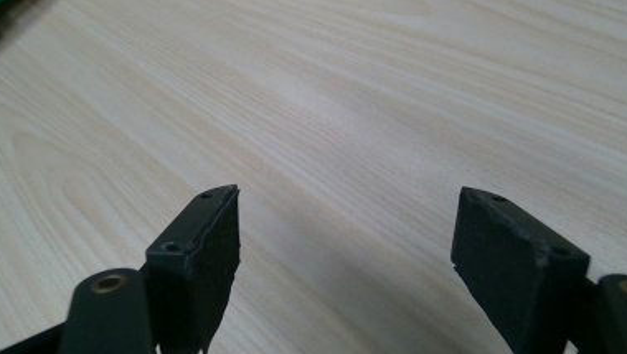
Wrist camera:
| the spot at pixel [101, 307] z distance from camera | 0.057 metres |
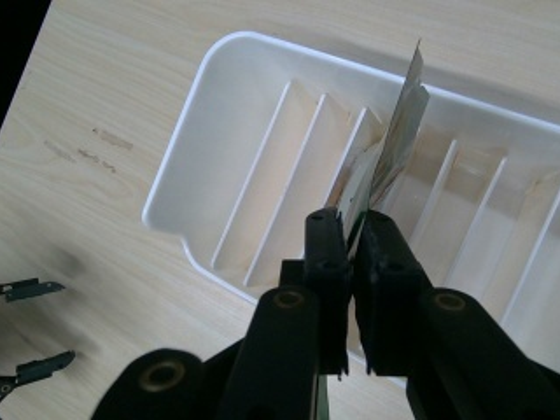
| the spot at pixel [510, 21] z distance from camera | 0.236 metres |
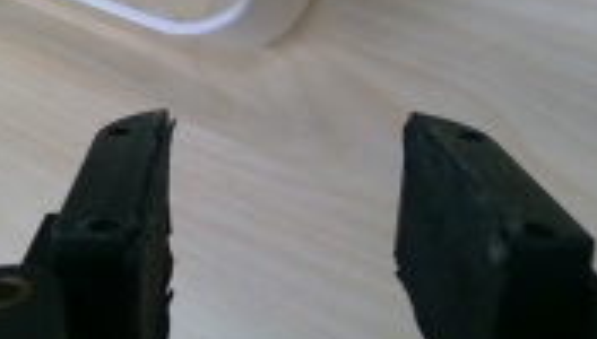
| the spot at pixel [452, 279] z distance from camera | 0.087 metres |
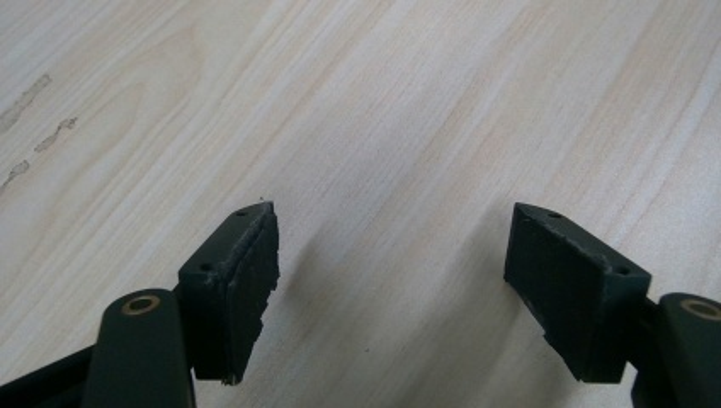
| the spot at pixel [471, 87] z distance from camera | 0.127 metres |
